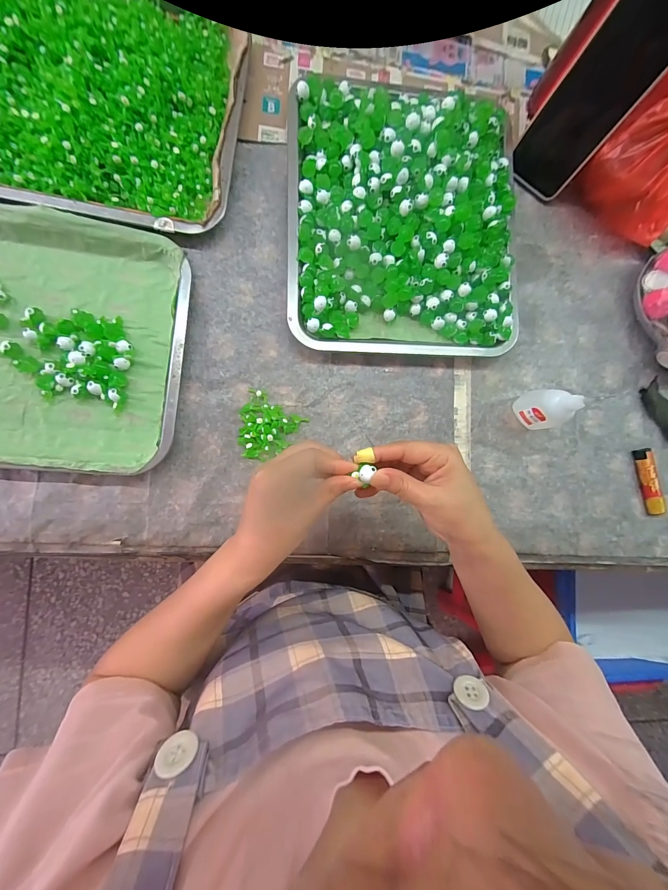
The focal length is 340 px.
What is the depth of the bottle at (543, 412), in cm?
36.3
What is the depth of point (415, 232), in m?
0.341
